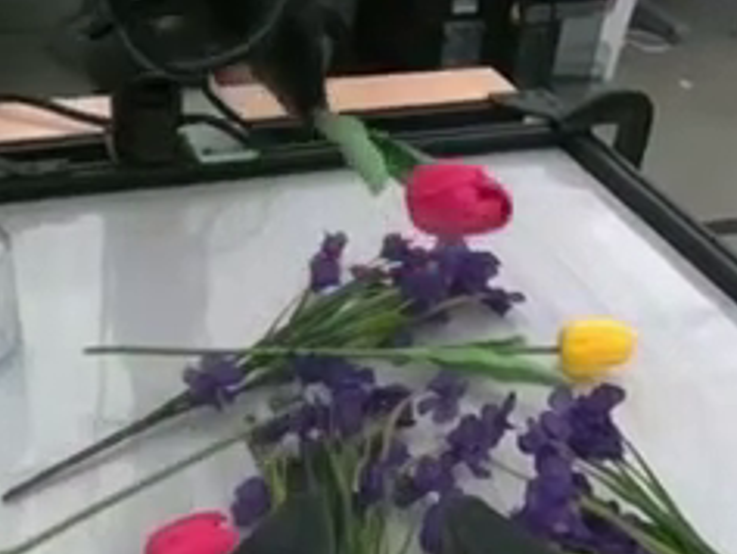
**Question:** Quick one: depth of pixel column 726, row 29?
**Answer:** 13.0 feet.

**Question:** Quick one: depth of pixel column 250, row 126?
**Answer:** 2.8 feet.

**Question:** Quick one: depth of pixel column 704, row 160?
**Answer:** 9.8 feet.

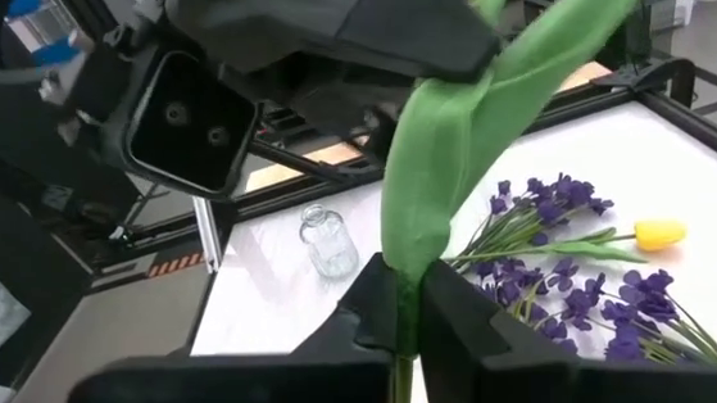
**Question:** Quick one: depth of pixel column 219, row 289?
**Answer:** 2.1 feet.

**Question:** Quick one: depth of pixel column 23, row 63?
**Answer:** 8.3 feet.

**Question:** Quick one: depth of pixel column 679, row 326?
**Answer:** 1.1 feet.

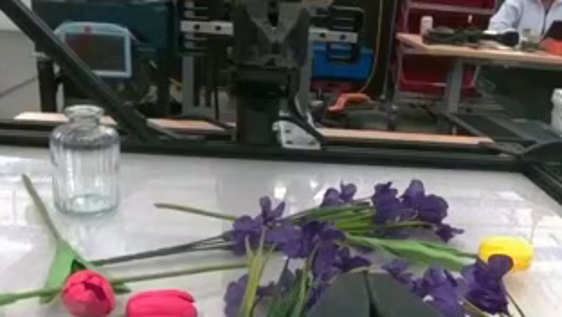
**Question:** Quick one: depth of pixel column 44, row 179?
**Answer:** 2.1 feet.

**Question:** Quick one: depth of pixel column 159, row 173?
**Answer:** 2.2 feet.

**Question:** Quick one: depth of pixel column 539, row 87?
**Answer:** 11.1 feet.

